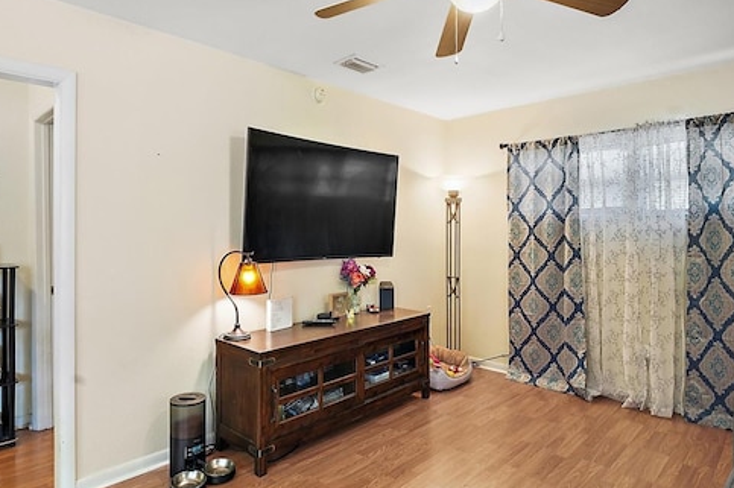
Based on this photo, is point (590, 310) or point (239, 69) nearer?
point (239, 69)

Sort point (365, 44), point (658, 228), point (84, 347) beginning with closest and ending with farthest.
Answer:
point (84, 347)
point (365, 44)
point (658, 228)

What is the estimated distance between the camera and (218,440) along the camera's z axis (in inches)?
111

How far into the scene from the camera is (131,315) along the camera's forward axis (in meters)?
2.50

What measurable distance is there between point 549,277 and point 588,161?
0.98m

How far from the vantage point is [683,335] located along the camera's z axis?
11.7 ft

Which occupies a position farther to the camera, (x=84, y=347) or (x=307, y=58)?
(x=307, y=58)

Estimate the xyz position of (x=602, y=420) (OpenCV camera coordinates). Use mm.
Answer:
(1618, 1216, 3486)

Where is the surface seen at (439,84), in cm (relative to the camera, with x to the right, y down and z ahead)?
(55, -122, 365)

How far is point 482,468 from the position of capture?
2.74 metres

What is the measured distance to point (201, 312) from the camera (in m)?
2.82

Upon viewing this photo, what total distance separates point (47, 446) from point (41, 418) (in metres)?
0.30

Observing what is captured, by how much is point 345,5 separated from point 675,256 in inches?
119

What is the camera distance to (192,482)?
2391 mm

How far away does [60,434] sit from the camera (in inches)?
90.1

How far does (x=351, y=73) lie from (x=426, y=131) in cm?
140

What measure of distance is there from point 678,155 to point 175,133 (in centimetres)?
339

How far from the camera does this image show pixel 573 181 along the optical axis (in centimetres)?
397

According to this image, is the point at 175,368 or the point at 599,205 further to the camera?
the point at 599,205

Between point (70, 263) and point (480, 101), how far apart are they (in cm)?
337

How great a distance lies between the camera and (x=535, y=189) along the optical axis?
4.18 meters

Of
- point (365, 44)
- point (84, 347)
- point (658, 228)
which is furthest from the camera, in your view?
point (658, 228)

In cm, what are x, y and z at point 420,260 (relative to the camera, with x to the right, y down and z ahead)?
(49, 15, 454)
